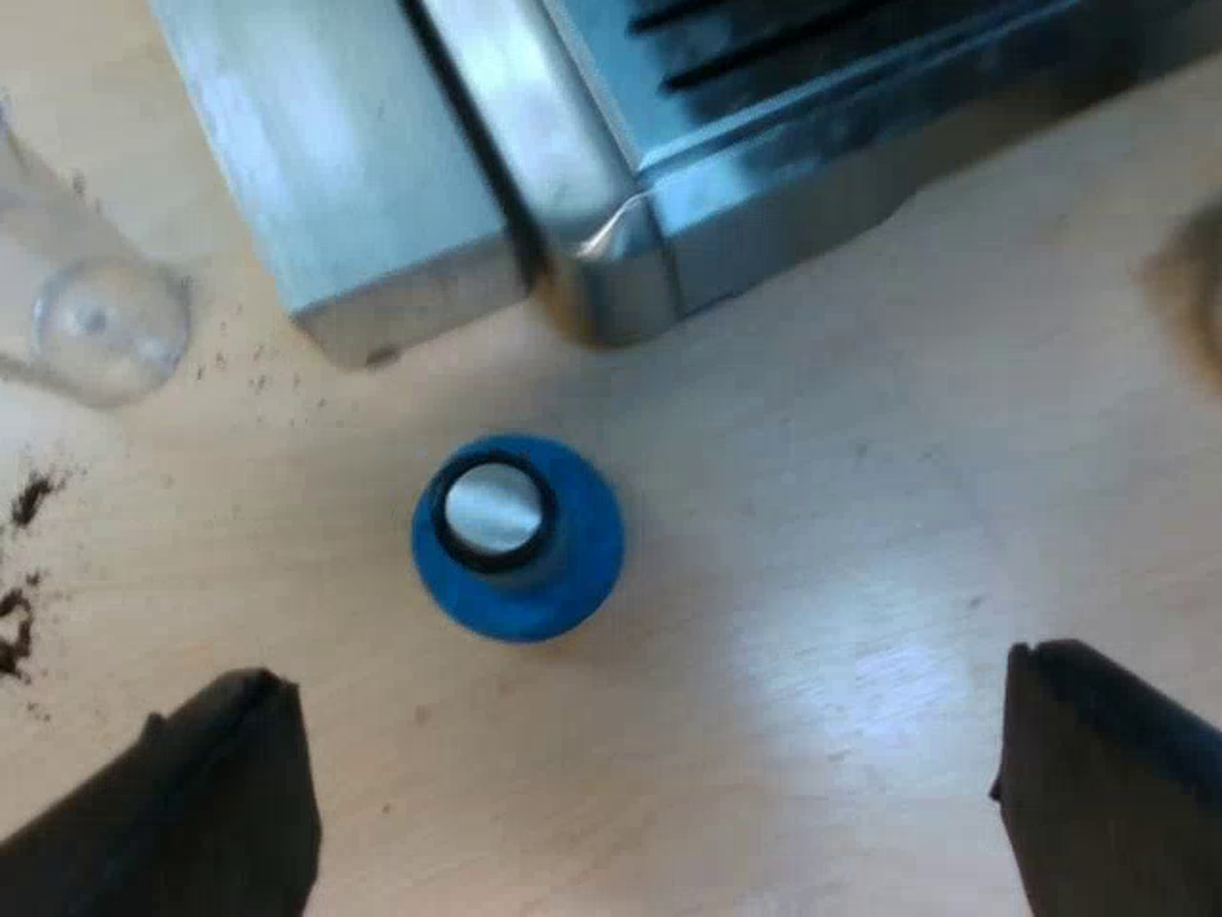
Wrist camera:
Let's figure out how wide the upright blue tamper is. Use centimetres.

5.1 centimeters

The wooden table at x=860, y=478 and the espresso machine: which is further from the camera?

the wooden table

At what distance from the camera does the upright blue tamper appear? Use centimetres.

22.1 centimeters

